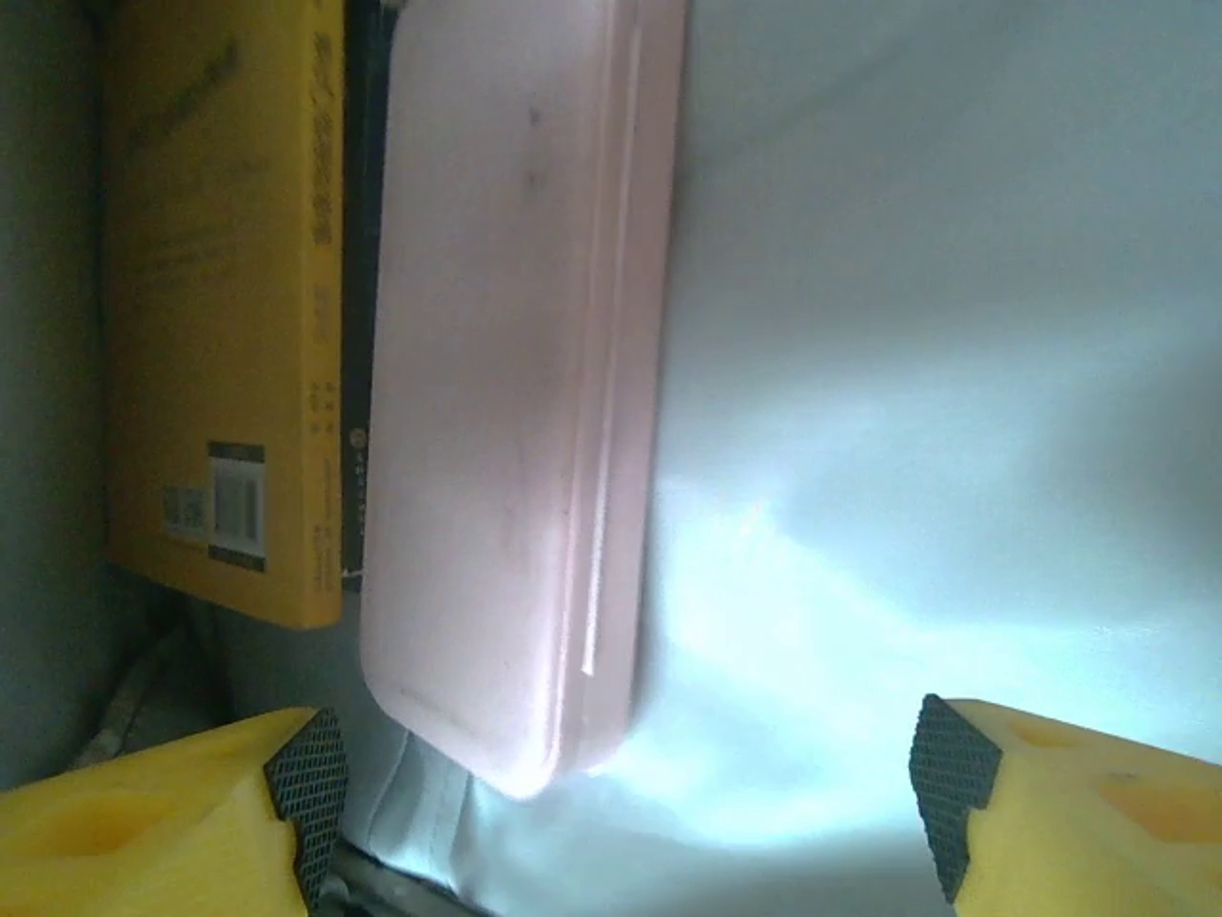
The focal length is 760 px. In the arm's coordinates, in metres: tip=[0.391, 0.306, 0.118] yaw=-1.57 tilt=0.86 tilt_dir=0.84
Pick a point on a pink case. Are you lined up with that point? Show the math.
Pink case: at (548, 562)
Going straight down, the gripper lands at: (900, 644)
Offset right in the picture ≈ -0.059 m
Offset up in the picture ≈ 0.019 m
Picture right, in the arm's axes = (cos(yaw), sin(yaw)) = (cos(-1.57), sin(-1.57)) = (0.001, -1.000)
Picture up, in the arm's axes = (-sin(yaw), cos(yaw)) = (1.000, 0.001)
Move = offset right * picture right + offset up * picture up = -0.059 * (0.001, -1.000) + 0.019 * (1.000, 0.001) = (0.019, 0.059) m
New position = tip + move = (0.391, 0.306) + (0.019, 0.059) = (0.410, 0.365) m
Length of the move = sqrt(0.019^2 + 0.059^2) = 0.062 m
Lined up (within 0.02 m)? 0.062 >= 0.02, so no
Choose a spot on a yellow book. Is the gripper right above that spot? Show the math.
Yellow book: at (222, 128)
Going straight down, the gripper lands at: (900, 644)
Offset right in the picture ≈ -0.166 m
Offset up in the picture ≈ 0.147 m
Picture right, in the arm's axes = (cos(yaw), sin(yaw)) = (cos(-1.57), sin(-1.57)) = (0.001, -1.000)
Picture up, in the arm's axes = (-sin(yaw), cos(yaw)) = (1.000, 0.001)
Move = offset right * picture right + offset up * picture up = -0.166 * (0.001, -1.000) + 0.147 * (1.000, 0.001) = (0.147, 0.166) m
New position = tip + move = (0.391, 0.306) + (0.147, 0.166) = (0.538, 0.472) m
Length of the move = sqrt(0.147^2 + 0.166^2) = 0.222 m
Lined up (within 0.02 m)? 0.222 >= 0.02, so no
